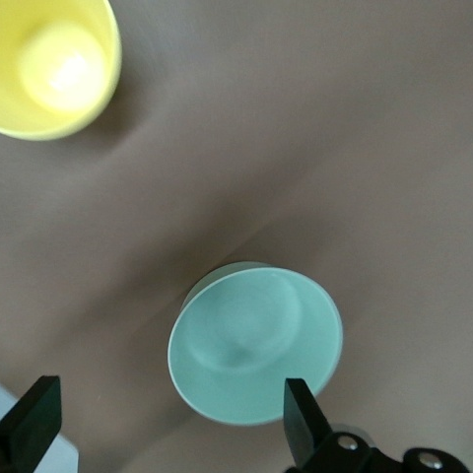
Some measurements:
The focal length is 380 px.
How long is a straight line from the fingertips to the bowl located at column 254, row 340?
Around 0.143 m to the bowl located at column 254, row 340.

I need to line up with the cup located at column 18, row 64. How far sideways?
0.090 m to the left.

Compute the distance along the gripper's forward axis from the finger tips to the cup located at column 18, row 64.
0.060 m in the pointing direction.

How big a vertical shift, in the gripper's own frame, aims the gripper at the cup located at column 18, row 64?
Looks like 0.156 m up.

